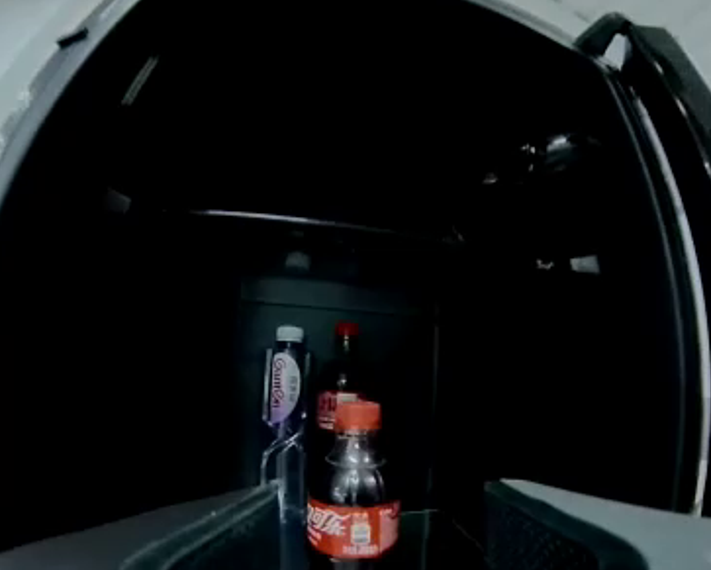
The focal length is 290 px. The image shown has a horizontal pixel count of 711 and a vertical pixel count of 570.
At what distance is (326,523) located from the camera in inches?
5.26

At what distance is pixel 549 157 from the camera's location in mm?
190

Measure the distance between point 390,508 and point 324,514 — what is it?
0.040 meters

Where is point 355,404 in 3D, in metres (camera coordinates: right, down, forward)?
(-0.001, 0.073, 0.170)

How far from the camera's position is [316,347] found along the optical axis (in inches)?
15.13

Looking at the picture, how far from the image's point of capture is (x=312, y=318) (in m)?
0.397

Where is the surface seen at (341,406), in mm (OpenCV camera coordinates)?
(-9, 75, 172)

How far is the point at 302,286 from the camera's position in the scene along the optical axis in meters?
0.408

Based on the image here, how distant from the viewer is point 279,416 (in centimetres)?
29.4

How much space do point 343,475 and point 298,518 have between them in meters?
0.208

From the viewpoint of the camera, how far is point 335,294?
0.411 metres

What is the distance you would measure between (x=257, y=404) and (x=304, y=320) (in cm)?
12.6

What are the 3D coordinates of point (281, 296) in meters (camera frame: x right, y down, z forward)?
(-0.101, 0.015, 0.400)

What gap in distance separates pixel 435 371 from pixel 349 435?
0.253m

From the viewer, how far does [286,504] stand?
0.276m

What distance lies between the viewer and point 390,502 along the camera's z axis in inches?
5.60

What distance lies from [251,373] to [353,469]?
0.250 m
